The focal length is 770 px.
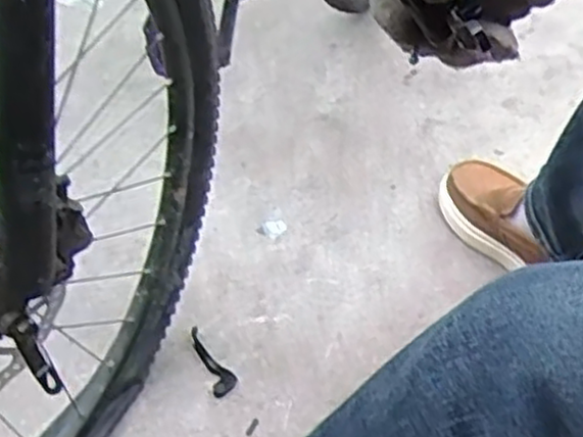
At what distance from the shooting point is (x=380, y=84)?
3.988 feet

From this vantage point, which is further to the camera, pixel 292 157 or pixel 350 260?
pixel 292 157

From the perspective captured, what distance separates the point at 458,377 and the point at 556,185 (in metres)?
0.472

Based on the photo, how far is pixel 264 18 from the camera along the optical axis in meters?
1.356

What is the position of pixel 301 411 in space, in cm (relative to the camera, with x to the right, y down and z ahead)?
(1.1, 20.4, 81.0)

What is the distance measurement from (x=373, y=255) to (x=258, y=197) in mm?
192

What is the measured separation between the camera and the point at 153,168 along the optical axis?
2.550ft

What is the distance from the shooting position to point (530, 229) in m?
0.827

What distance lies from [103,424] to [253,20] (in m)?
0.784

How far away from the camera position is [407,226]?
3.256ft

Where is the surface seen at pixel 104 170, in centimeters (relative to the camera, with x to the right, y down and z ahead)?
(-17.8, -4.6, 74.1)

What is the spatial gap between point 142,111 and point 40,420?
1.199ft

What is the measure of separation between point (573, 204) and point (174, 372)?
0.458 meters

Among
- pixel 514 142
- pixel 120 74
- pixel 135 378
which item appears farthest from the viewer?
pixel 514 142

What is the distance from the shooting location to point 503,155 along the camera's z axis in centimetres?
106.2

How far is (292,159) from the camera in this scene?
3.648 feet

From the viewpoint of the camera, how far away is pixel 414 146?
43.95 inches

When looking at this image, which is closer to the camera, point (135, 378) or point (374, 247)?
point (135, 378)

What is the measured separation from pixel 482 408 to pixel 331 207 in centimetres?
73.3

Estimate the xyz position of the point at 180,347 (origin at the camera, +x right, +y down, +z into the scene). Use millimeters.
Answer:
(-127, 147, 881)

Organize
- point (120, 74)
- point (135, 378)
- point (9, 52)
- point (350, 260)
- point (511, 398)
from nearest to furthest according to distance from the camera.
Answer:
point (511, 398) < point (9, 52) < point (120, 74) < point (135, 378) < point (350, 260)

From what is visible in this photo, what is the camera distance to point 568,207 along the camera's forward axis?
28.70 inches

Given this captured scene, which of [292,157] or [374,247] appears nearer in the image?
[374,247]
